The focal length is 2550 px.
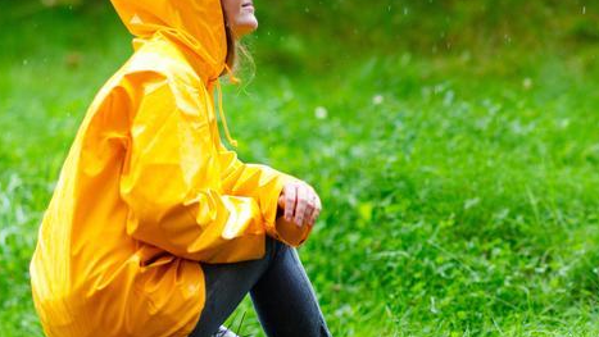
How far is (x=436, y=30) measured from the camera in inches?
722

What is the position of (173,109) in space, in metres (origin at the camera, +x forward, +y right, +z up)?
(7.10, -0.35, 0.16)

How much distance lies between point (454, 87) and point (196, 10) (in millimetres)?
8905

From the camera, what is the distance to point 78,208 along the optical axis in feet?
23.8

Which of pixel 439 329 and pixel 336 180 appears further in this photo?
pixel 336 180

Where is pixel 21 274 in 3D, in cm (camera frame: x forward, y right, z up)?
(1307, -142, -54)

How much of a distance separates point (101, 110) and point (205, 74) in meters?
0.85

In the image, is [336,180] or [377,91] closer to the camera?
[336,180]

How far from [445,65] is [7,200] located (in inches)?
175

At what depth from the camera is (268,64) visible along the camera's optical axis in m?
18.1

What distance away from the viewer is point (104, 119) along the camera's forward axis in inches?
281

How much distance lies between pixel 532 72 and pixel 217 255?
9960mm

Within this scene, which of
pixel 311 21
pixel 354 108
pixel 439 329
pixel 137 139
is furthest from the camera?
pixel 311 21

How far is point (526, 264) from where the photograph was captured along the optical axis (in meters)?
11.5

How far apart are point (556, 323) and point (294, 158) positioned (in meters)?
3.75

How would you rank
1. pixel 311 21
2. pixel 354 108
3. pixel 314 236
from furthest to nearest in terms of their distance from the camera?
pixel 311 21 > pixel 354 108 > pixel 314 236

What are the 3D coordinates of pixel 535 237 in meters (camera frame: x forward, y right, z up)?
(11.97, 1.11, -0.33)

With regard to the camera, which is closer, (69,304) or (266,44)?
(69,304)

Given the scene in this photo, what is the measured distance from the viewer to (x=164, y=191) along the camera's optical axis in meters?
6.98

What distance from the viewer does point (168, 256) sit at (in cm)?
744

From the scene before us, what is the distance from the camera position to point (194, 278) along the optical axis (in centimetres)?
745

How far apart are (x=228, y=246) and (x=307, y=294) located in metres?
0.86

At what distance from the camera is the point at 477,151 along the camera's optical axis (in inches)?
541
